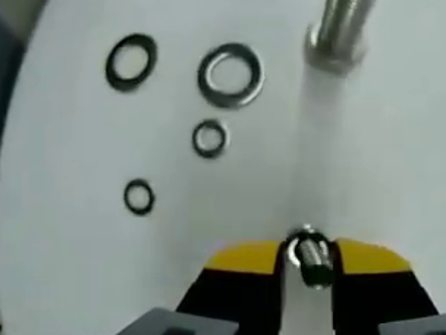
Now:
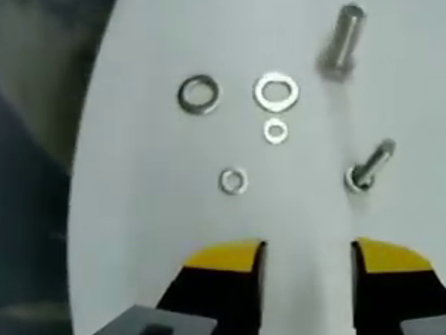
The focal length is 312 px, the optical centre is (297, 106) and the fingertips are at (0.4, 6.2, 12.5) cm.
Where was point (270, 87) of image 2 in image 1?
[226, 66]
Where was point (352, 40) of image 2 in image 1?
[358, 17]
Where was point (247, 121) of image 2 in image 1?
[179, 113]
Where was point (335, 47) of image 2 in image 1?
[334, 23]
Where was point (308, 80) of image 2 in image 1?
[289, 63]
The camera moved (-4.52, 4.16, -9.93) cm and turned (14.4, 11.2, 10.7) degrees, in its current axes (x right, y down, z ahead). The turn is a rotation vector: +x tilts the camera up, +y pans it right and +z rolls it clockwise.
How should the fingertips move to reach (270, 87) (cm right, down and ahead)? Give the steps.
Same point in image 1: (226, 66)
Lens distortion: small
With the camera's turn undone = (226, 66) rotated by (-14.4, -11.2, -10.7) degrees = (158, 166)
Parallax in x = 158 - 270 = -112 px
Pixels from centre = 158 - 297 = -139 px
Depth = (focal length · move right - pixels from centre · move ahead) / parallax = (312 · (-4.52) - (-139) · (-9.93)) / (-112) = (-1410.24 - 1380.27) / (-112) = -2790.51 / (-112) = 24.9 cm
Right of the camera = (x - centre x) · depth / focal length = (270 - 297) · 24.9 / 312 = -2.2 cm
Down from the camera = (y - centre y) · depth / focal length = (87 - 106) · 24.9 / 312 = -1.5 cm
Offset = (right, down, depth) - fingertips = (-2.2, -1.5, 24.9) - (0.4, 6.2, 12.5) = (-2.6, -7.7, 12.4) cm
Between the fingers? no
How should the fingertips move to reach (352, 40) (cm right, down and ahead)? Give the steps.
Same point in image 1: (358, 17)
Lens distortion: small
With the camera's turn undone = (358, 17) rotated by (-14.4, -11.2, -10.7) degrees = (286, 95)
Parallax in x = 286 - 352 = -66 px
Pixels from centre = 286 - 297 = -11 px
Depth = (focal length · move right - pixels from centre · move ahead) / parallax = (312 · (-4.52) - (-11) · (-9.93)) / (-66) = (-1410.24 - 109.23) / (-66) = -1519.47 / (-66) = 23.0 cm
Right of the camera ≈ 4.2 cm
Down from the camera ≈ -5.0 cm
Offset = (right, down, depth) - fingertips = (4.2, -5.0, 23.0) - (0.4, 6.2, 12.5) = (3.8, -11.2, 10.5) cm
Between the fingers? no
